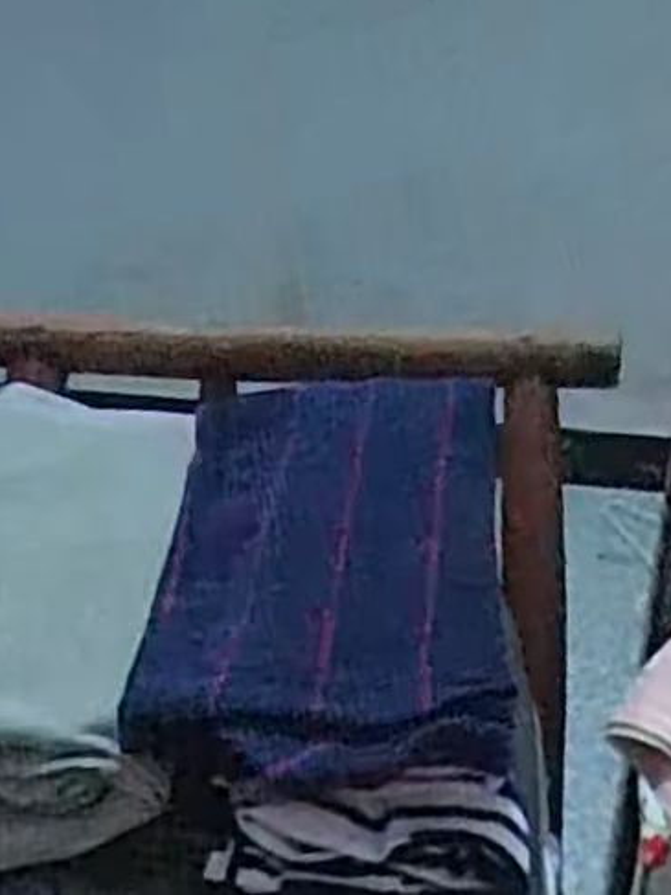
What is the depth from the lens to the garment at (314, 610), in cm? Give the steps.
Edge pixels: (314, 385), (314, 788)
Real span across the view: about 18.6 cm
Apparent span = 788 - 385 = 403 px
Focal length: about 1250 px
Depth = focal length * real span / apparent span = 1250 * 18.6 / 403 = 57.7 cm
